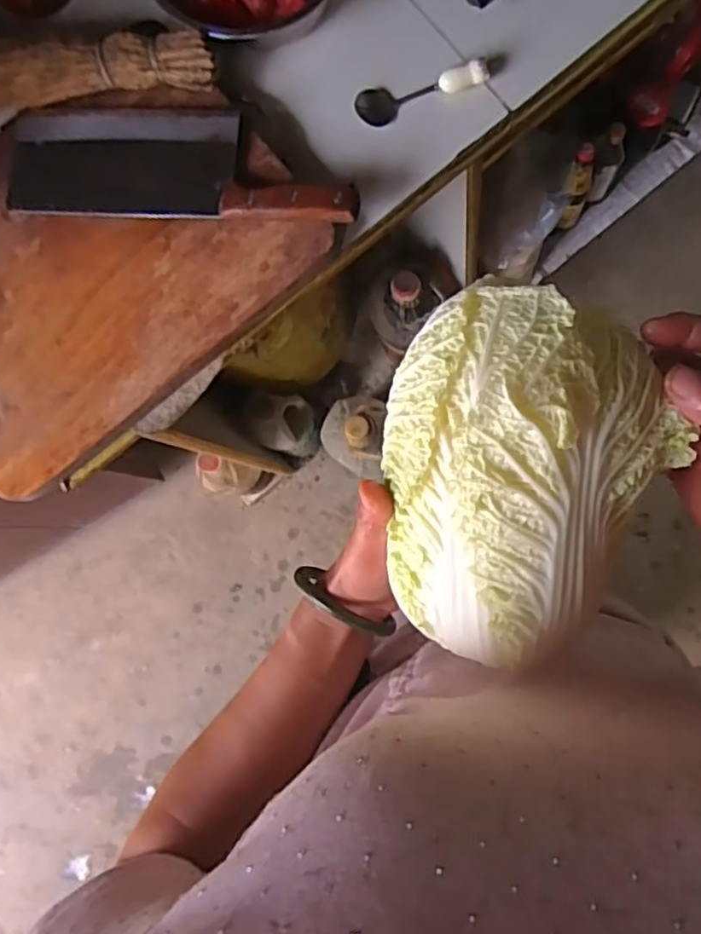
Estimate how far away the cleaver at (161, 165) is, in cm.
60.9
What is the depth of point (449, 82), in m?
0.63
